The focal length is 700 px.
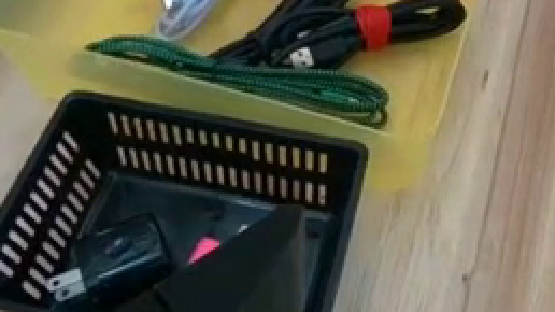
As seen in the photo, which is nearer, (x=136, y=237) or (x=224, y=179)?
(x=136, y=237)

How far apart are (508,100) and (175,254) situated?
0.691 ft

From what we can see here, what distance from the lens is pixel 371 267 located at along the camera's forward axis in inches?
14.01

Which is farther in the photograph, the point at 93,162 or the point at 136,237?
the point at 93,162

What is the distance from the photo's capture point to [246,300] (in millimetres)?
77

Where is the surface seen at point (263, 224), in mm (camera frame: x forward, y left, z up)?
(100, 2, -10)

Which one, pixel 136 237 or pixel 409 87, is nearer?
pixel 136 237

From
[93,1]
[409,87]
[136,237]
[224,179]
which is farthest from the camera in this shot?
[93,1]

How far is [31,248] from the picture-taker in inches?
13.49

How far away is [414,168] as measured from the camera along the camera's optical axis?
14.02 inches

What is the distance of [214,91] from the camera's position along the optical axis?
34.6cm

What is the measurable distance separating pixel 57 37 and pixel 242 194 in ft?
0.531

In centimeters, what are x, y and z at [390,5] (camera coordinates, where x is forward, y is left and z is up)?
(41.9, -6.9, 9.2)

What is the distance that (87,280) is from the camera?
1.097 feet

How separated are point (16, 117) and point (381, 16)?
0.219 m

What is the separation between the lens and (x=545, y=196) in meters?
0.368

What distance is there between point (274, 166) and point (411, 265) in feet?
0.284

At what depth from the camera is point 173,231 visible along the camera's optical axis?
0.372m

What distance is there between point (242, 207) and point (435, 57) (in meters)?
0.153

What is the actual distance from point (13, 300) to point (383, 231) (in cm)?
17.6

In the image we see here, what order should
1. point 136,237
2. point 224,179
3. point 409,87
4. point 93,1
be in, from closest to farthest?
point 136,237, point 224,179, point 409,87, point 93,1

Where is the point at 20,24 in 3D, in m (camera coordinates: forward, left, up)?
(0.410, 0.142, 0.074)

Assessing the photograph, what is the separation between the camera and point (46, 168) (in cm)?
35.1
